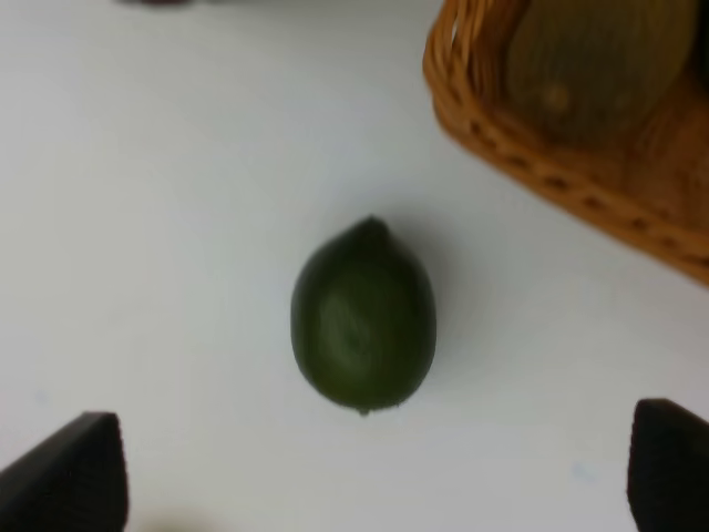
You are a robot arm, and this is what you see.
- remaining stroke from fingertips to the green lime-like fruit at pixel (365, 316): 0.102 metres.
